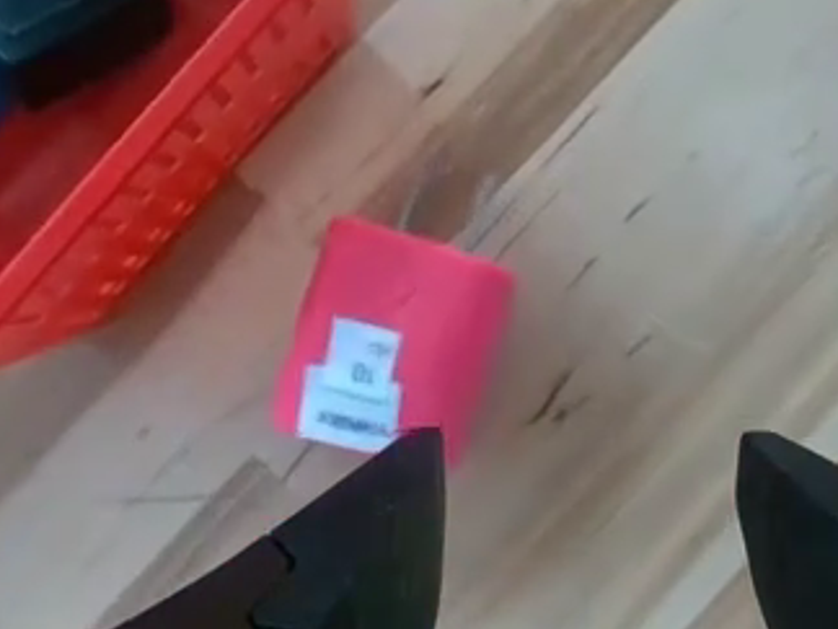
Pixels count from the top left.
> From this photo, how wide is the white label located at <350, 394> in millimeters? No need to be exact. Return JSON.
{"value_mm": 15}
